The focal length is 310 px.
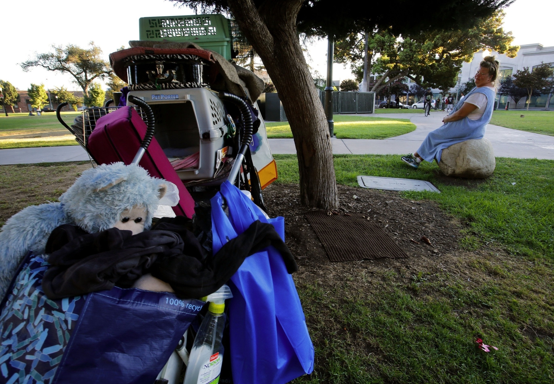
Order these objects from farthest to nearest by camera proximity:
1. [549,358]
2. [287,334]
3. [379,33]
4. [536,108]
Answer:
[536,108] → [379,33] → [549,358] → [287,334]

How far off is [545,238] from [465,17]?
2502 mm

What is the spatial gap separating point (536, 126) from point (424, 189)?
13.5 m

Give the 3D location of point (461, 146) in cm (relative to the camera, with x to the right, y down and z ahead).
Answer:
(291, -72, 476)

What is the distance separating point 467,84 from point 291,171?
49209 millimetres

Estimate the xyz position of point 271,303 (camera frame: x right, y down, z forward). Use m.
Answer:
(-0.02, 0.44, 1.21)

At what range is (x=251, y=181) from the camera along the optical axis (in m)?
2.58

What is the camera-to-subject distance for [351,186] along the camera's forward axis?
4509 mm

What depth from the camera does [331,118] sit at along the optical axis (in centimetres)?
774

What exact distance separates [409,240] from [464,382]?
1.59 m

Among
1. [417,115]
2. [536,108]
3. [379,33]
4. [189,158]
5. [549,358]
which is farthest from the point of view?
[536,108]

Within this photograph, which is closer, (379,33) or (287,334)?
(287,334)

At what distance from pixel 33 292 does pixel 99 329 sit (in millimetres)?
250

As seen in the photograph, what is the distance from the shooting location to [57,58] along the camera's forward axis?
48.1 meters

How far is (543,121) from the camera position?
16632 mm

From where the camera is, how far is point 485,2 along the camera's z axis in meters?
3.30

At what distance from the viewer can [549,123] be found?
14.9 metres

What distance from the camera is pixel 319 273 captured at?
8.15 ft

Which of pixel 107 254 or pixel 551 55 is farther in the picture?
pixel 551 55

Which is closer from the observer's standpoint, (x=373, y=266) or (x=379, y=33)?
(x=373, y=266)

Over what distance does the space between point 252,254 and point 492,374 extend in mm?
1462

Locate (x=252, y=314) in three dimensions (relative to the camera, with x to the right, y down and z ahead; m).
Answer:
(-0.10, 0.48, 1.19)

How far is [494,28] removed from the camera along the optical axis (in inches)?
1066
